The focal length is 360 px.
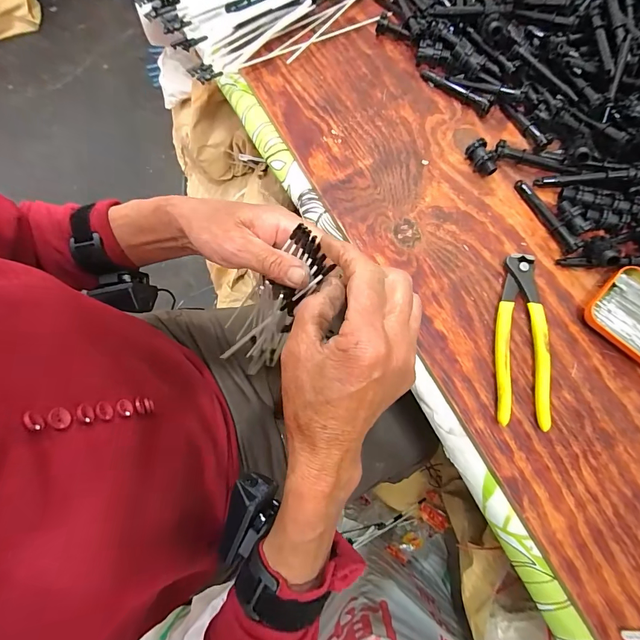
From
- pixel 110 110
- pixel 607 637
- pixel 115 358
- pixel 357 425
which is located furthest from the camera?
pixel 110 110

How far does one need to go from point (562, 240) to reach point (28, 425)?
46.3cm

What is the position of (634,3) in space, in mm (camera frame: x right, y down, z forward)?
(344, -345, 392)

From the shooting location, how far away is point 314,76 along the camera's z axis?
17.44 inches

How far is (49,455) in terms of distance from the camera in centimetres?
19.3

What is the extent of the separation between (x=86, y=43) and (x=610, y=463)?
193.2 cm

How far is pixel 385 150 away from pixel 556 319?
25.8 centimetres

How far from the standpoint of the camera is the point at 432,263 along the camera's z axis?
0.376m

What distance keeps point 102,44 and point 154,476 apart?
1726mm

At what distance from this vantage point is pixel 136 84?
4.314 ft

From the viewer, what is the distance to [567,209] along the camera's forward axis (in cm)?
36.7

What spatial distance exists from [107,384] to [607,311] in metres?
0.442

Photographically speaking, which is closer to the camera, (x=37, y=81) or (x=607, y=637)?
(x=607, y=637)

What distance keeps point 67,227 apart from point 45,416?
0.683 ft

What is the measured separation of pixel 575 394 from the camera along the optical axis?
1.109ft

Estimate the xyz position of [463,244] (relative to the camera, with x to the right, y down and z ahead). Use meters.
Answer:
(0.151, -0.079, 0.380)

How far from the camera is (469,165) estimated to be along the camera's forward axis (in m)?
0.403

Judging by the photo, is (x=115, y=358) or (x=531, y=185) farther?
(x=531, y=185)

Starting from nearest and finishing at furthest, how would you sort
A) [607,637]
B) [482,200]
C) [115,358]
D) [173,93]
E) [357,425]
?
[357,425] → [115,358] → [607,637] → [482,200] → [173,93]

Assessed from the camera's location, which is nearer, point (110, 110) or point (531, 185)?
point (531, 185)

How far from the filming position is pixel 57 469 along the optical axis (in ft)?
0.632

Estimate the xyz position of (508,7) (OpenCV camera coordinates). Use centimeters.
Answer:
(22.3, -36.9, 42.4)

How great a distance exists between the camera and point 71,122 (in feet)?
4.424
